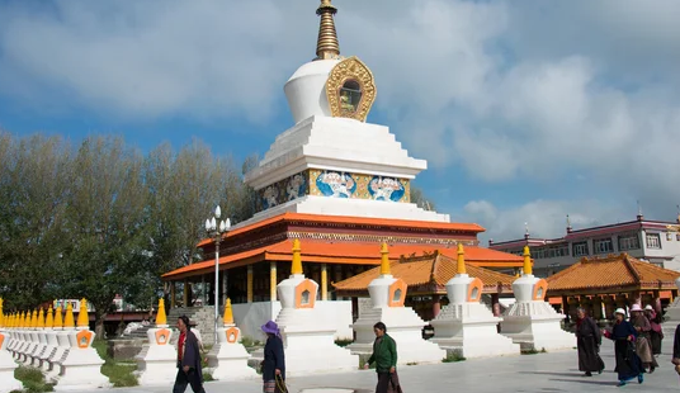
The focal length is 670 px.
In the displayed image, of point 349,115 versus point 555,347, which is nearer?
point 555,347

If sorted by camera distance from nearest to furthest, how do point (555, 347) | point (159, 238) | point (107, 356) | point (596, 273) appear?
point (555, 347) < point (107, 356) < point (596, 273) < point (159, 238)

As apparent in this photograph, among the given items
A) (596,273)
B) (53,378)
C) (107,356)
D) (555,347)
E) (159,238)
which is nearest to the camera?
(53,378)

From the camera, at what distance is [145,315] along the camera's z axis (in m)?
44.4

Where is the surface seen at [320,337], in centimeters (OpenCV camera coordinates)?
(-40, 288, 1376)

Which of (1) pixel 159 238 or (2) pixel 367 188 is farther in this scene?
(1) pixel 159 238

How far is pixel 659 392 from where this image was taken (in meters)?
9.36

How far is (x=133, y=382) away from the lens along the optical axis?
41.4 feet

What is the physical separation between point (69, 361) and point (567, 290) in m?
19.5

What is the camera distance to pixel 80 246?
3293 cm

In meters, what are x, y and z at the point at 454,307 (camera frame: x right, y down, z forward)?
(2.77, 2.68, 16.29)

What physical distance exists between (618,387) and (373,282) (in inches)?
250

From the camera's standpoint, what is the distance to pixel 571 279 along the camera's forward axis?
26.4 metres

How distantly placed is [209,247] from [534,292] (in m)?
18.7

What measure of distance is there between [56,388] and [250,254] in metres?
12.8

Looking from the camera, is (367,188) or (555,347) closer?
(555,347)

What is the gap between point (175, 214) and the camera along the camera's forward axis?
37717 millimetres

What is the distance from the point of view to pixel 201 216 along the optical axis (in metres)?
38.8

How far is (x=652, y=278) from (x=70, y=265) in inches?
1013

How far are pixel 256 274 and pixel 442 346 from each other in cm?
1408

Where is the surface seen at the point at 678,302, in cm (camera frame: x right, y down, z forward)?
(1025, 321, 2047)

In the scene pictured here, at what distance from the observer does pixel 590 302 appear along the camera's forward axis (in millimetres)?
27902

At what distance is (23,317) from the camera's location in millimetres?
23143
